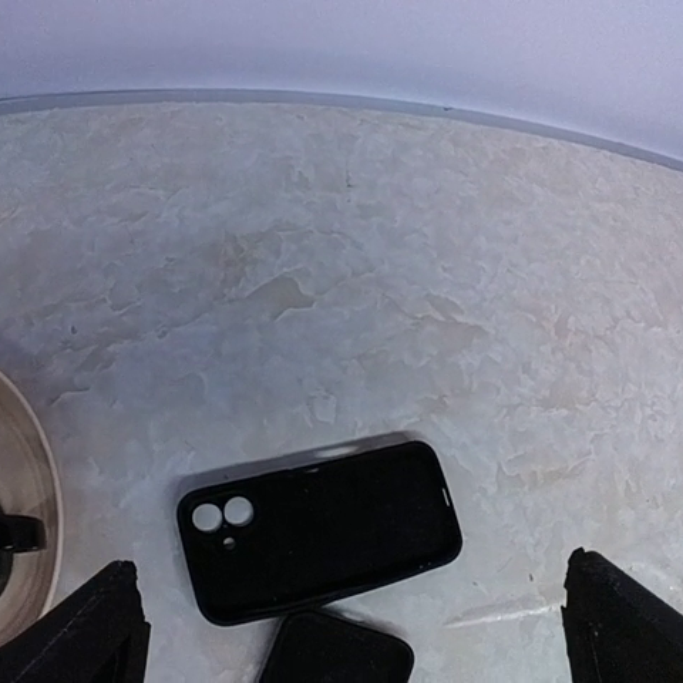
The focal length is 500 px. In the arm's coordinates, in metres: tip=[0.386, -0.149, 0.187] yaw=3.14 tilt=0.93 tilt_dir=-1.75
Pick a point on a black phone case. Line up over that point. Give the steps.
Black phone case: at (350, 525)
Where the gripper would land: (281, 577)
Gap right in the picture ≈ 0.038 m
Gap up in the picture ≈ 0.029 m
Picture right, in the arm's axes = (cos(yaw), sin(yaw)) = (cos(3.14), sin(3.14)) = (-1.000, 0.002)
Picture up, in the arm's axes = (-sin(yaw), cos(yaw)) = (-0.002, -1.000)
Move = gap right * picture right + gap up * picture up = 0.038 * (-1.000, 0.002) + 0.029 * (-0.002, -1.000) = (-0.038, -0.029) m
New position = tip + move = (0.386, -0.149) + (-0.038, -0.029) = (0.348, -0.178) m
Distance to move = sqrt((-0.038)^2 + (-0.029)^2) = 0.048 m
Lined up before moving (within 0.02 m)? 0.048 >= 0.02, so no
